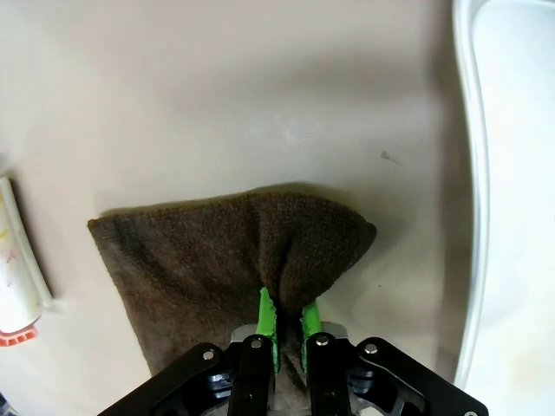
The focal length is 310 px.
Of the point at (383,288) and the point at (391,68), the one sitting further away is the point at (383,288).
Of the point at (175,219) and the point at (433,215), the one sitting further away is the point at (175,219).
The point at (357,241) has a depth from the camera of 13.9cm.
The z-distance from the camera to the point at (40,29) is 14.0cm.
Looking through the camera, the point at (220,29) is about 12.6cm away.
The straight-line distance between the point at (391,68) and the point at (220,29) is 7.8cm.
